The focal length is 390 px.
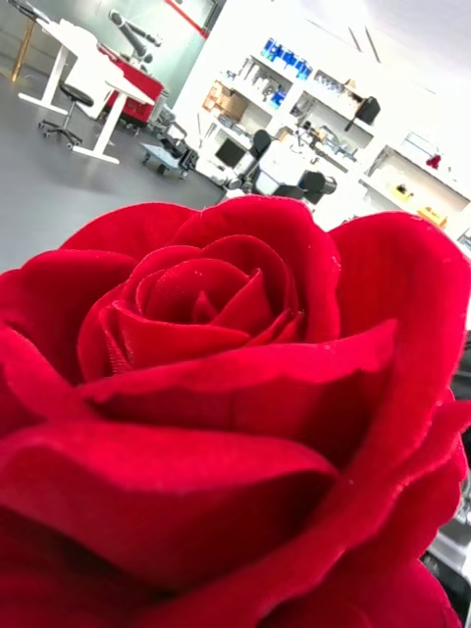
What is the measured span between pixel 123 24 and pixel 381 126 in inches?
132.00

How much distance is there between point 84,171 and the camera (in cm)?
370.2

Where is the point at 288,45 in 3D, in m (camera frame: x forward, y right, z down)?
(4.916, 0.717, -3.474)

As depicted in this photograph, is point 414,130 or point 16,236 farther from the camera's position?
point 414,130

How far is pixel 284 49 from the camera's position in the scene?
16.176 ft

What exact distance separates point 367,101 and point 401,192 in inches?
47.90

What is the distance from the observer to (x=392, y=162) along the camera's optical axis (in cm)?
487.8

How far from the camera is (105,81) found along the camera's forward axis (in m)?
3.954

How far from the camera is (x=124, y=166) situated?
4.426 meters

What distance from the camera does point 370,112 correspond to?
4799 millimetres

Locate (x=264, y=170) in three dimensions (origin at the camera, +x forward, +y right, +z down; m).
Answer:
(2.061, 0.167, -0.774)

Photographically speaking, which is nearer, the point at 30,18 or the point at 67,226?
the point at 67,226

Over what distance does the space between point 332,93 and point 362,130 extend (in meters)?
0.614

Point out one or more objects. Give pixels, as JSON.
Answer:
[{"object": "office chair", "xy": [77, 97]}]

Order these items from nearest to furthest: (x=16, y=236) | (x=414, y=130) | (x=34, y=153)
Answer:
(x=16, y=236), (x=34, y=153), (x=414, y=130)

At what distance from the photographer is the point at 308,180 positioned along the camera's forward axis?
75.61 inches

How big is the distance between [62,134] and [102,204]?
1.346 metres

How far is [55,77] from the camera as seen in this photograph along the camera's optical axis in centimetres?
424.4
